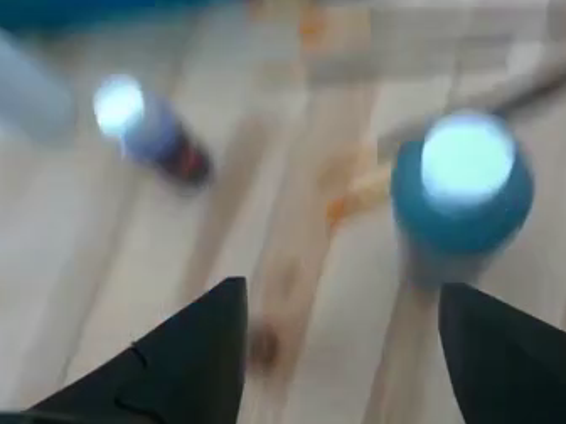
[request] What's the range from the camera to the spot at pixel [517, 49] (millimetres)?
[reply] 338 mm
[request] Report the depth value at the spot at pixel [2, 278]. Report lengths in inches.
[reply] 14.8 in
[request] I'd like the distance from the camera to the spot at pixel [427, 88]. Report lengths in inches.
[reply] 13.6 in
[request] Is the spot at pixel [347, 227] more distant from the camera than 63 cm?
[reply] nope
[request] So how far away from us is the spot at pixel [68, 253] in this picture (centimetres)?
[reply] 37.0 cm
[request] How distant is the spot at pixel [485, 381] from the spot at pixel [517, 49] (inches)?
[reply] 12.1 in
